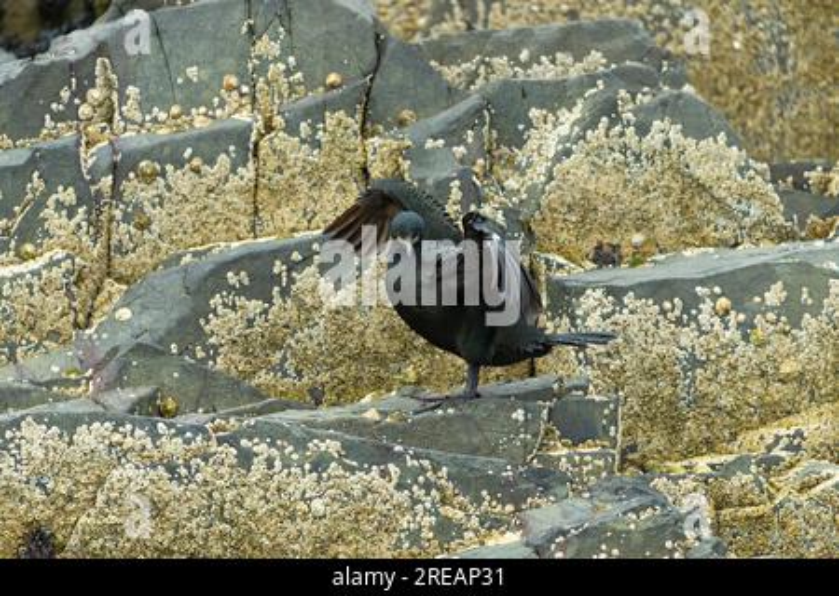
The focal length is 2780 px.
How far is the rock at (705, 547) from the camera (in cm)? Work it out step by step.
Edge pixels: (685, 553), (726, 553)
Real span ~ 23.7 cm
Span in the image = 726 - 685 = 41 px
Depth = focal length * real span / span in the image = 2780 * 23.7 / 41 = 1607.0 cm
